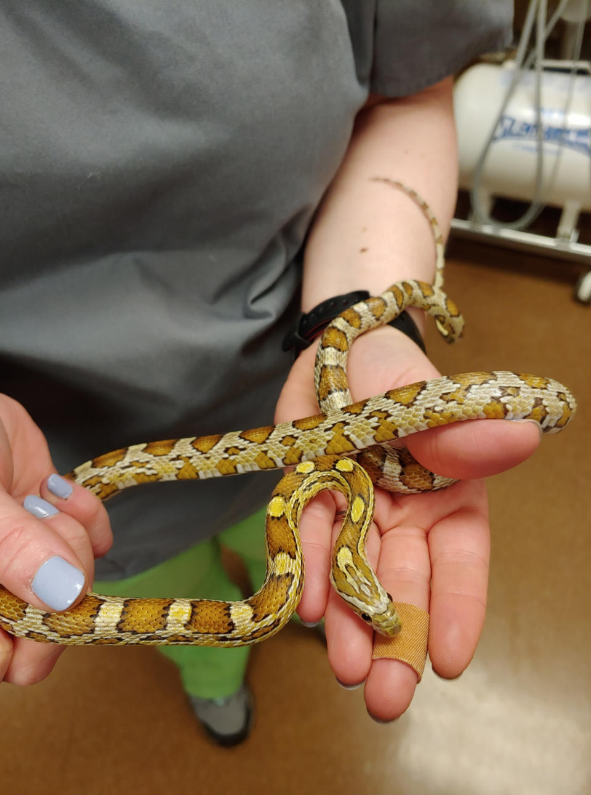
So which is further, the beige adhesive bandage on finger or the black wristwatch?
the black wristwatch
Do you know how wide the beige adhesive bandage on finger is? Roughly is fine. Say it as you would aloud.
two centimetres
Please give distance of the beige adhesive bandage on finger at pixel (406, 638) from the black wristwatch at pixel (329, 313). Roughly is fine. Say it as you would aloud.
sixteen centimetres
